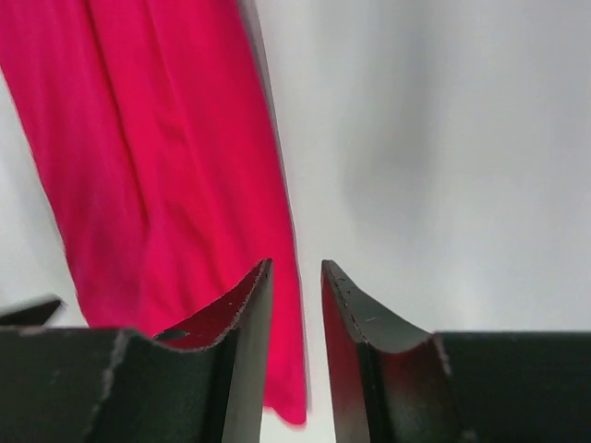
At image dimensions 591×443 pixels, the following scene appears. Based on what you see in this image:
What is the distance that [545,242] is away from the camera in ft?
0.572

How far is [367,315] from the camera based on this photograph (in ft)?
0.283

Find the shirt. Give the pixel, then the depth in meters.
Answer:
[158, 166], 0.232 meters

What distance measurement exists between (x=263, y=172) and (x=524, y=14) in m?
0.145

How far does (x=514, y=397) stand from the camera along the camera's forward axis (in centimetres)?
3.1

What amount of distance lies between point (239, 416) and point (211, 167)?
0.559 feet

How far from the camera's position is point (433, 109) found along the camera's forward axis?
0.175m

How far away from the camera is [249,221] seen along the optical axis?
0.229m

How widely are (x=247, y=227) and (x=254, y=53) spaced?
0.337ft

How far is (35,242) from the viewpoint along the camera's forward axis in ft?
1.215

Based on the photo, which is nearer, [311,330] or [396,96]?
[396,96]

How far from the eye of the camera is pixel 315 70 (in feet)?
0.631

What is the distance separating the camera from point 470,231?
187 mm

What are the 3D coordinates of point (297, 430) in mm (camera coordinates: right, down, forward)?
(-2, 171, 297)

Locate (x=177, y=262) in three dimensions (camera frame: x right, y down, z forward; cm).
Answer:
(-9.1, 2.9, 26.8)

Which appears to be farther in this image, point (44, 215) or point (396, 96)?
point (44, 215)

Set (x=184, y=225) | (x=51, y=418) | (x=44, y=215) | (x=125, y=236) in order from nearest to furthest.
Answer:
(x=51, y=418)
(x=184, y=225)
(x=125, y=236)
(x=44, y=215)

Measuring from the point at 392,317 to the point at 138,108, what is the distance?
21.4 cm
